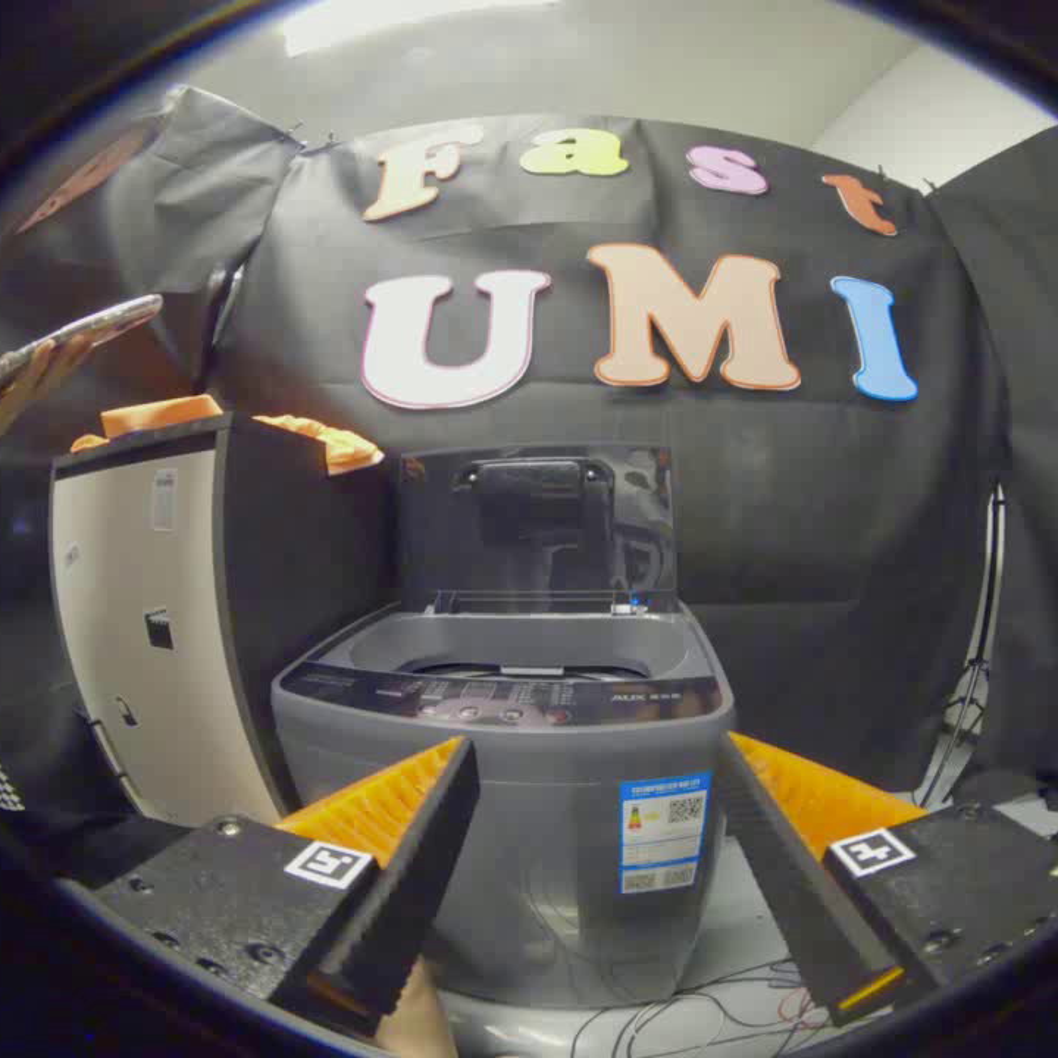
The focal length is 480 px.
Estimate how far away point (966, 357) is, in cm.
66.0
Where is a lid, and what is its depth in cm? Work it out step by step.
Pixel: (540, 519)
Endpoints: (398, 529), (673, 529)
Apparent span = 673 - 398 = 275 px
True span: about 34.0 cm
Depth = focal length * true span / apparent span = 480 * 34.0 / 275 = 59.3 cm
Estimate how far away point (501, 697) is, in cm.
30.3
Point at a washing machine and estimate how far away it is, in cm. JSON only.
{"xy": [534, 651], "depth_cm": 51.6}
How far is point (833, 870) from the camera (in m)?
0.061
